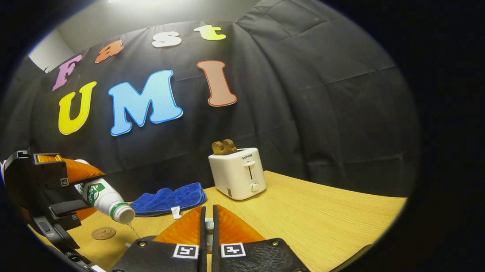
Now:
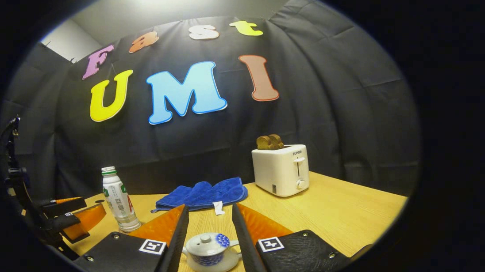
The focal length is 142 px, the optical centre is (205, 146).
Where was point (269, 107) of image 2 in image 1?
[227, 112]
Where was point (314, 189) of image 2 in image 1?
[272, 190]
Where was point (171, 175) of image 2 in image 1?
[135, 184]
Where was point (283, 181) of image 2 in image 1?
[236, 185]
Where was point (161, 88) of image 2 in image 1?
[121, 99]
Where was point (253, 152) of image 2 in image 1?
[210, 157]
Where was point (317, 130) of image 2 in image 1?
[276, 131]
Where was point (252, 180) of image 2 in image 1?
[213, 184]
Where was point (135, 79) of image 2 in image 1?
[98, 90]
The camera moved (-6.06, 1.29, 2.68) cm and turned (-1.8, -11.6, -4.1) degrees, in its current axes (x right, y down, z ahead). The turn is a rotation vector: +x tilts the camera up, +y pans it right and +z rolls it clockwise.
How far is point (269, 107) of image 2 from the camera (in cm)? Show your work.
Match in image 1: (227, 112)
Lens distortion: too large to triangulate
Estimated depth ≈ 65.5 cm
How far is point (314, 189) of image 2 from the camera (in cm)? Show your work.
Match in image 1: (272, 190)
Lens distortion: too large to triangulate
Estimated depth ≈ 32.9 cm
